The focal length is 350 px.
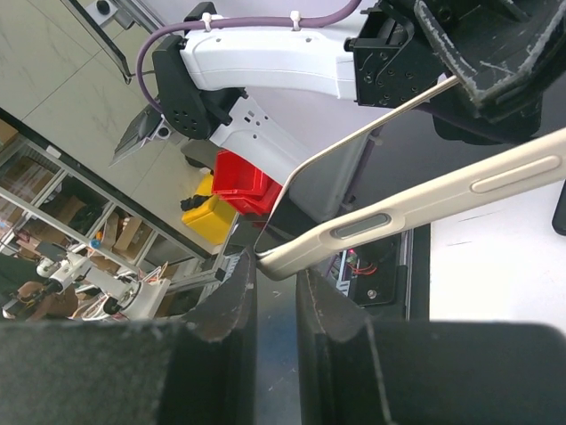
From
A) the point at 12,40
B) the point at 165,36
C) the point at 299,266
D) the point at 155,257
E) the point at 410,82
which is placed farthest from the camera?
the point at 155,257

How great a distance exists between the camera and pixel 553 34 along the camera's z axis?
0.110 meters

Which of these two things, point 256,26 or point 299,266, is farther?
point 256,26

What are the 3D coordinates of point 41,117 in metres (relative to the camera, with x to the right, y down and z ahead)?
(-1.592, -0.627, 2.273)

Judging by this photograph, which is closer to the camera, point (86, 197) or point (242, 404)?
point (242, 404)

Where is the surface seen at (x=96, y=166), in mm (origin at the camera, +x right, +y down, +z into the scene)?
(-1332, -330, 2467)

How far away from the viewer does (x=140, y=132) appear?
0.709m

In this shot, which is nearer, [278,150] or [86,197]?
[278,150]

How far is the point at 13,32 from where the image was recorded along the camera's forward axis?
224.3 cm

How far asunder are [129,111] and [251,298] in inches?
116.29

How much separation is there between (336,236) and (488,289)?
40.3 cm

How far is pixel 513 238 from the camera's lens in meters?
0.441

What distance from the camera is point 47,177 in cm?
240.1

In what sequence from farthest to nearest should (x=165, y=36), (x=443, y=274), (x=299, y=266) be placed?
(x=443, y=274) → (x=165, y=36) → (x=299, y=266)

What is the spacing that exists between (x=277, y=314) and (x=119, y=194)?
2.287m

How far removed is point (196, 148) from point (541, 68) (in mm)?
2658

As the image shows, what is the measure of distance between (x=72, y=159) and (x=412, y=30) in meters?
2.659

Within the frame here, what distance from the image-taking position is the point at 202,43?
13.11 inches

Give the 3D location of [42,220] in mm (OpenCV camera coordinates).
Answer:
(-1677, 56, 2395)

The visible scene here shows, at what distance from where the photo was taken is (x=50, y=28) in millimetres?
2389

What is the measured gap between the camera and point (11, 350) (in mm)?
32

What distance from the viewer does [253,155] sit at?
1.472ft

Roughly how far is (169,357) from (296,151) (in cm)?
44.0
